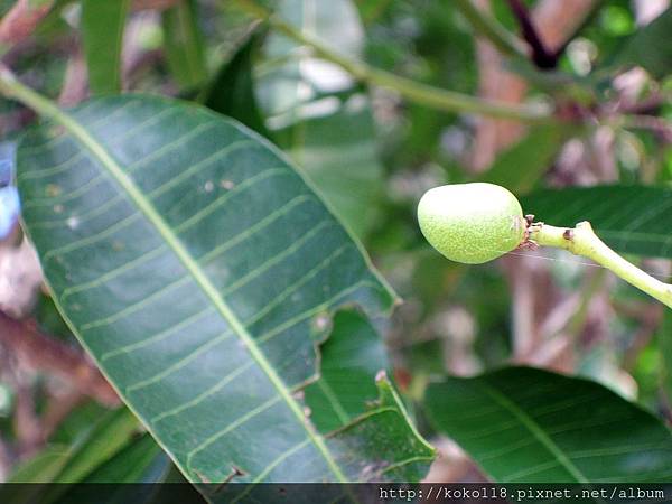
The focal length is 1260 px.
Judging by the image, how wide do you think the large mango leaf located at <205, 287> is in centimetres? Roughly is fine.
approx. 8 cm

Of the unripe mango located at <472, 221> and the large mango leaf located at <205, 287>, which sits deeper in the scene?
the large mango leaf

